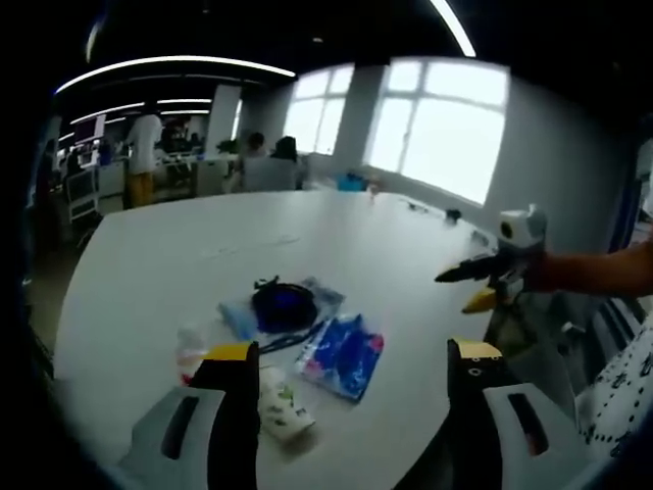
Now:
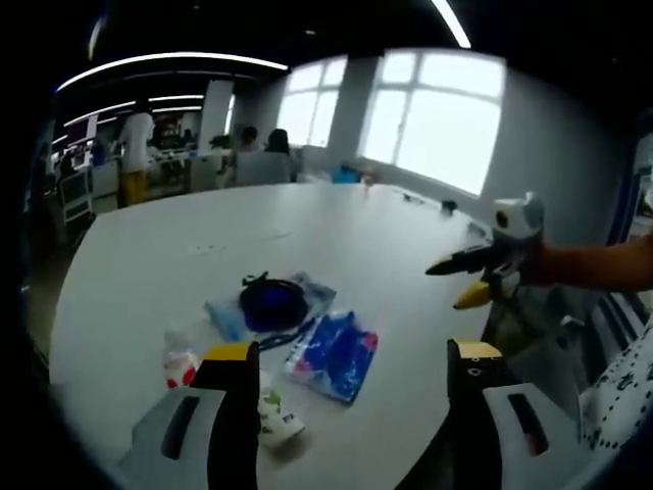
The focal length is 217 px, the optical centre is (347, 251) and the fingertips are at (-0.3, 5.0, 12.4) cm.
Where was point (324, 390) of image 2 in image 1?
[334, 388]
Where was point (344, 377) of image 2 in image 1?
[351, 376]
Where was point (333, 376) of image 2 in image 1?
[341, 374]
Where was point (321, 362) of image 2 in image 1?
[331, 362]
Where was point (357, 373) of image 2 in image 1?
[364, 372]
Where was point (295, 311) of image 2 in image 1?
[305, 314]
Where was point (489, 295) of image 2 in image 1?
[495, 301]
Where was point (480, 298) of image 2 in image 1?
[486, 303]
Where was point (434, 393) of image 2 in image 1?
[435, 394]
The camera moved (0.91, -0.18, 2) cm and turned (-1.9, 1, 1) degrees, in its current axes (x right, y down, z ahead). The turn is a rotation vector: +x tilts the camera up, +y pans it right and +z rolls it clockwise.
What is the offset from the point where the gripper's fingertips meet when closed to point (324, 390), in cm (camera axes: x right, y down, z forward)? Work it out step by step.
Same point in image 1: (334, 388)
Lens distortion: too large to triangulate
Depth by eye ~ 23.3 cm
Right of the camera ~ -2.9 cm
Down from the camera ~ 17.5 cm
Offset = (right, down, depth) - fingertips = (-2.9, 17.5, 23.3) - (-0.3, 5.0, 12.4) = (-2.6, 12.5, 10.9) cm
Between the fingers? no
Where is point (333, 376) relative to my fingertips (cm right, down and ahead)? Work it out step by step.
Same point in image 1: (341, 374)
Lens distortion: noticeable, but triangulation still works here
Corrected for the turn = (341, 374) rotated by (1.9, -1, -1) degrees = (339, 365)
Disparity in y = 365 - 376 = -11 px
Pixels from centre = 365 - 251 = 114 px
Depth = (focal length * move down - pixels from centre * move ahead) / disparity = (217 * (-0.18) - 114 * 2) / (-11) = (-39.06 - 228) / (-11) = -267.06 / (-11) = 24.3 cm
Right of the camera ~ -1.8 cm
Down from the camera ~ 15.8 cm
Offset = (right, down, depth) - fingertips = (-1.8, 15.8, 24.3) - (-0.3, 5.0, 12.4) = (-1.5, 10.8, 11.9) cm
Between the fingers? no
